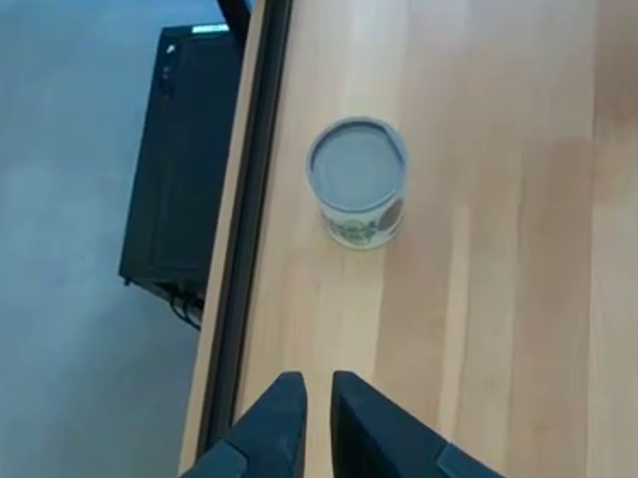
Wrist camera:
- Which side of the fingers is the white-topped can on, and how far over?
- 0.050 meters right
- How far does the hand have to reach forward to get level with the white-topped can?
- 0.273 meters
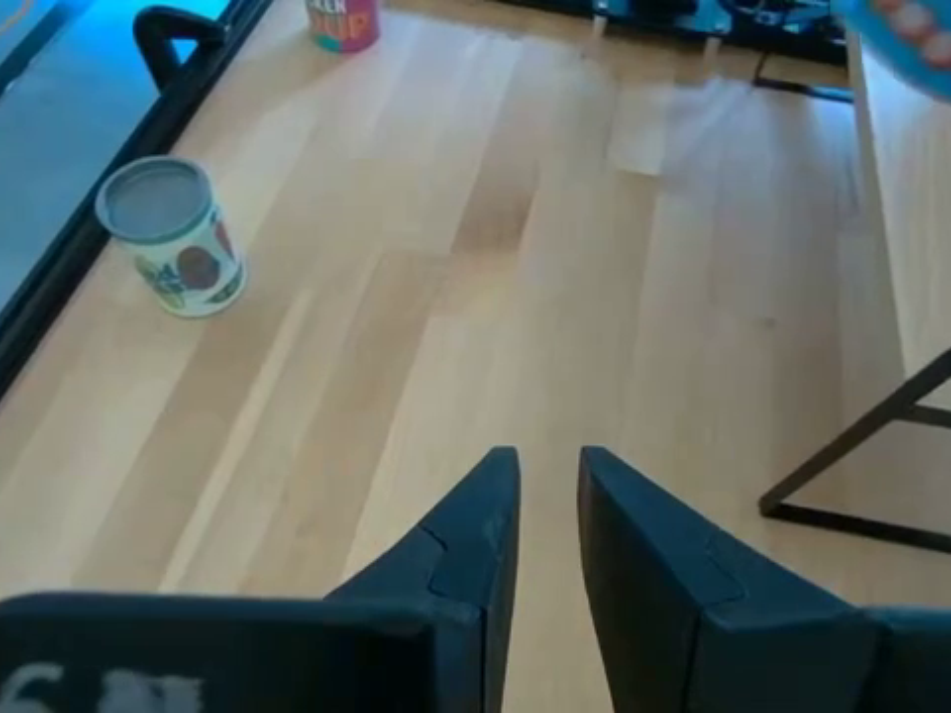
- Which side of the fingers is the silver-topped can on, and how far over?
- 0.207 meters left
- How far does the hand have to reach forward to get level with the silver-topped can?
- 0.290 meters
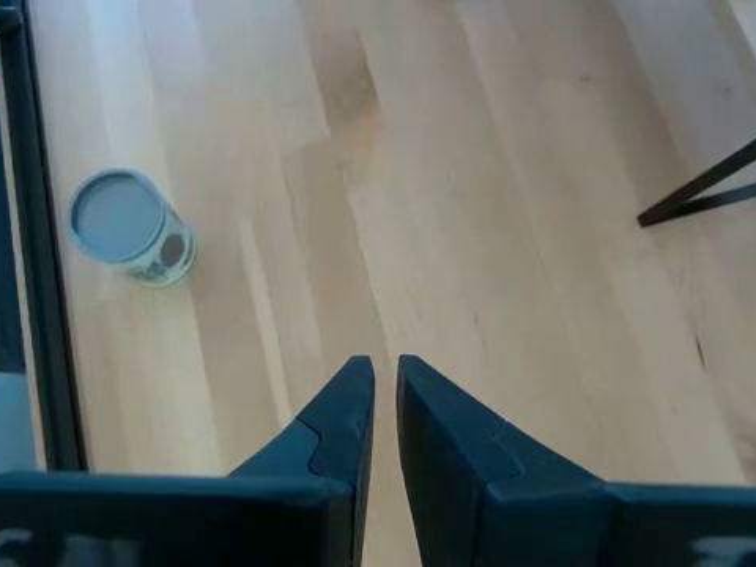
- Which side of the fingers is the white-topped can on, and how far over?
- 0.149 meters left
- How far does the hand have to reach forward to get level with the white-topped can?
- 0.237 meters
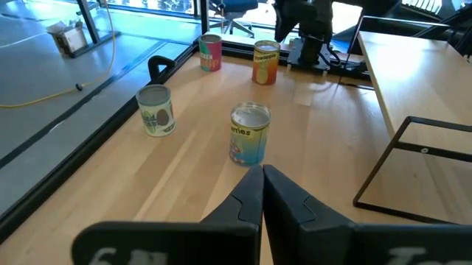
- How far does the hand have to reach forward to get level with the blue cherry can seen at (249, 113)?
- 0.295 meters
